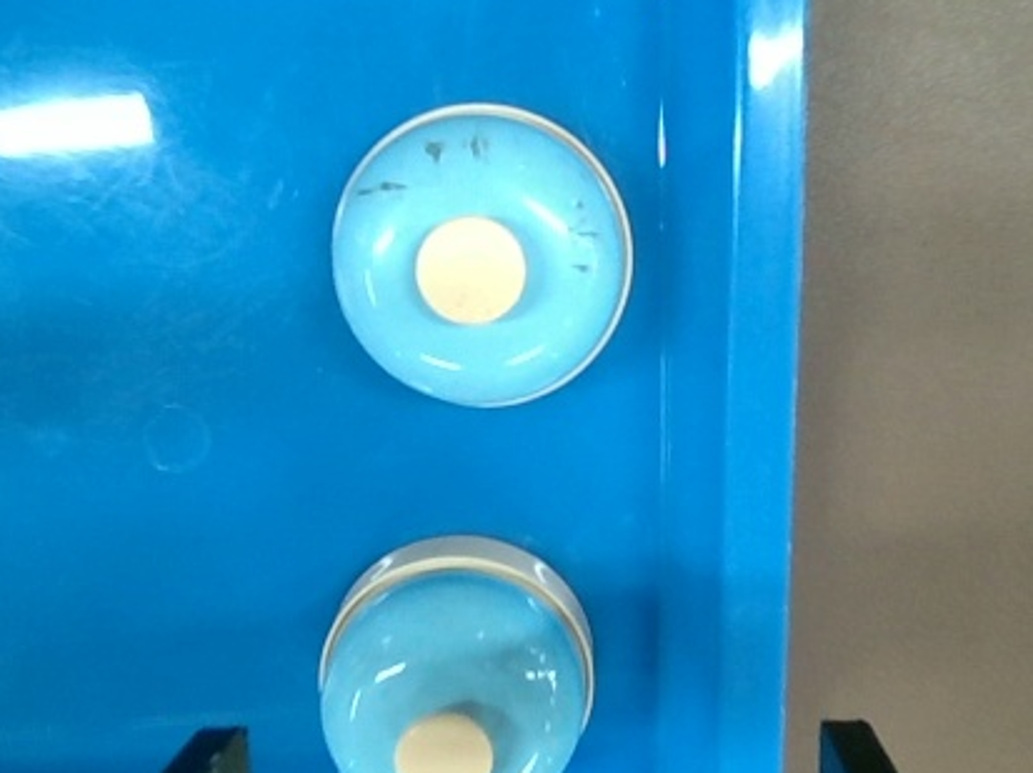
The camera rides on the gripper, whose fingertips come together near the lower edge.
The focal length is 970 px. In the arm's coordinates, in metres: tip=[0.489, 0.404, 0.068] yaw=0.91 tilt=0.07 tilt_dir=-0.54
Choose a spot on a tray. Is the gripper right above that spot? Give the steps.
Tray: at (106, 461)
Where the gripper would land: (544, 626)
Error right in the picture ≈ -0.103 m
Error up in the picture ≈ 0.033 m
Picture right, in the arm's axes = (cos(yaw), sin(yaw)) = (cos(0.91), sin(0.91)) = (0.614, 0.790)
Picture up, in the arm's axes = (-sin(yaw), cos(yaw)) = (-0.790, 0.614)
Move = error right × picture right + error up × picture up = -0.103 × (0.614, 0.790) + 0.033 × (-0.790, 0.614) = (-0.089, -0.061) m
Target = tip + move = (0.489, 0.404) + (-0.089, -0.061) = (0.400, 0.343) m
Length of the move = √((-0.089)² + (-0.061)²) = 0.108 m
Lined up (within 0.02 m)? 0.108 ≥ 0.02, so no
